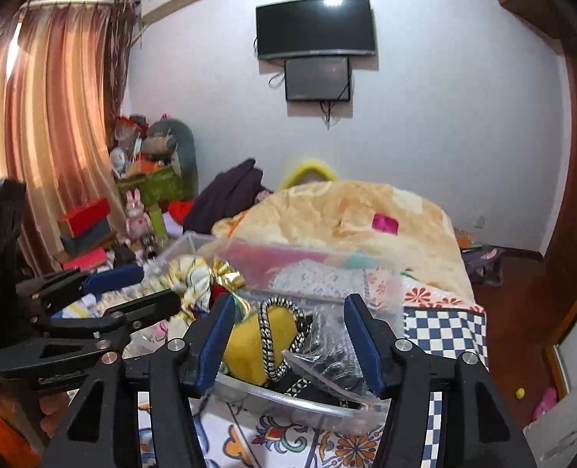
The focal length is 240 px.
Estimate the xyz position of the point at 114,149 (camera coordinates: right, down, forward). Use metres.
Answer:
(-1.466, -0.734, 1.515)

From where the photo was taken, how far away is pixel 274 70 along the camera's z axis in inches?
50.82

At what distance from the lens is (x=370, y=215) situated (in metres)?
0.718

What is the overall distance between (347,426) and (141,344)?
168 millimetres

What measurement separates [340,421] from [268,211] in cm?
74.1

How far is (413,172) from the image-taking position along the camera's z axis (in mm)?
1372

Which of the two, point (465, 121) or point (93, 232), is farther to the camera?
point (465, 121)

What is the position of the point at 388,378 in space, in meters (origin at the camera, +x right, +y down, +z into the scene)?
(0.033, 0.047, 0.062)

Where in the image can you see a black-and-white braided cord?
[269, 340]

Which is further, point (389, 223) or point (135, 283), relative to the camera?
point (389, 223)

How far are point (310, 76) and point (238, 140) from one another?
0.685 meters

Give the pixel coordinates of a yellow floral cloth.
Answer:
(191, 283)

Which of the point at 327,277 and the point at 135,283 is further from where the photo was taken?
the point at 327,277

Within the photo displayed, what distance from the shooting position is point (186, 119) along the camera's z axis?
1596mm

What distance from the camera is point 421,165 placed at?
1.332 metres

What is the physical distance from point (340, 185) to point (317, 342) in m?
0.718

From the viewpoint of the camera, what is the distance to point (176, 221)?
111.1cm

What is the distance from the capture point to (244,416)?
0.160 metres

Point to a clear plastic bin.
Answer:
(387, 278)

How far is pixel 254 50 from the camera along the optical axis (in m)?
1.243
